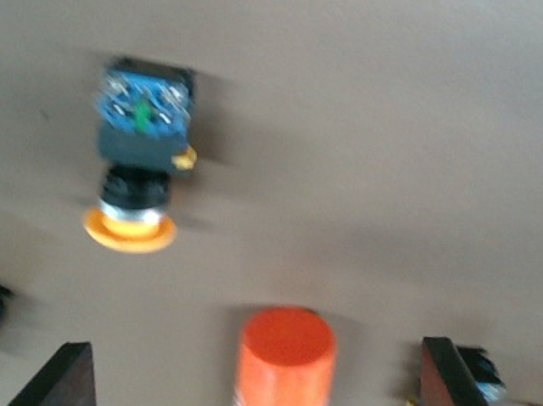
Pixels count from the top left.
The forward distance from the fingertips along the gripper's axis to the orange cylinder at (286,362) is 90 millimetres.
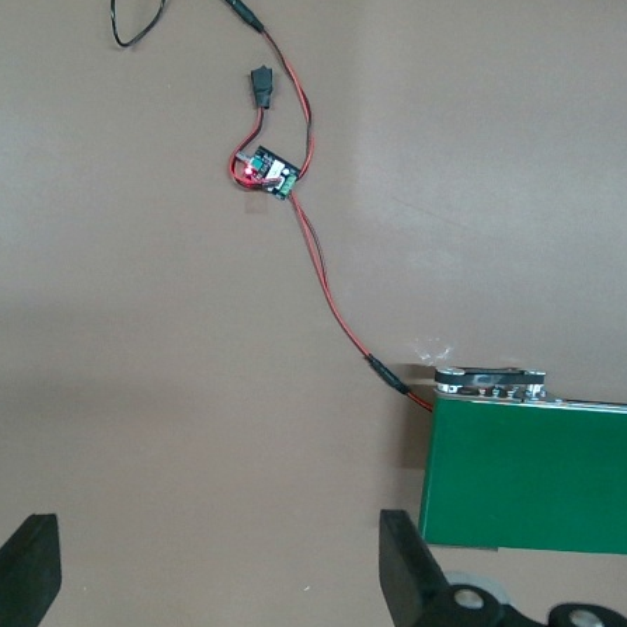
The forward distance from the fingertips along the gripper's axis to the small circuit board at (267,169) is 398 millimetres.
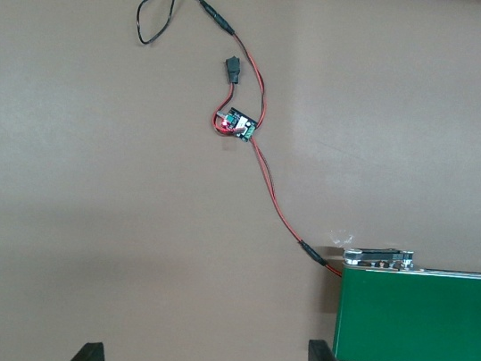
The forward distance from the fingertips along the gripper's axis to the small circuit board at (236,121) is 397 millimetres.
